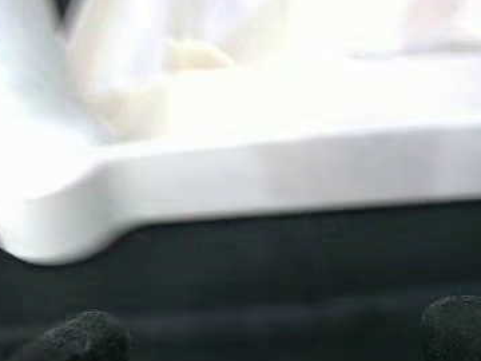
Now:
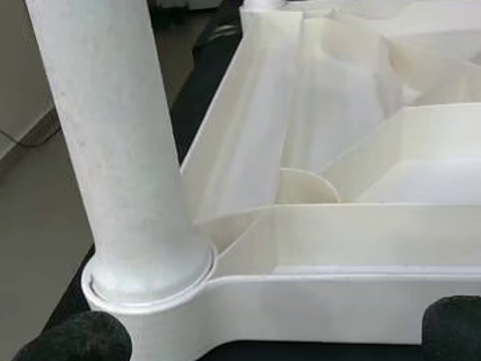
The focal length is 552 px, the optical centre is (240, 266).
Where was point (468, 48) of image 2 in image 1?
out of view
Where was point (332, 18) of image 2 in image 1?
out of view
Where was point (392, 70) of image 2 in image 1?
out of view
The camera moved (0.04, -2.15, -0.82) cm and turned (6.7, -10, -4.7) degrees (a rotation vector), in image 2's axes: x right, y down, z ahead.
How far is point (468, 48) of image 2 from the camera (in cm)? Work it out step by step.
In image 1: out of view, so can't triangulate
Depth ≈ 42.5 cm
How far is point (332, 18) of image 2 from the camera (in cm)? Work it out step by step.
In image 1: out of view, so can't triangulate
Depth ≈ 47.1 cm
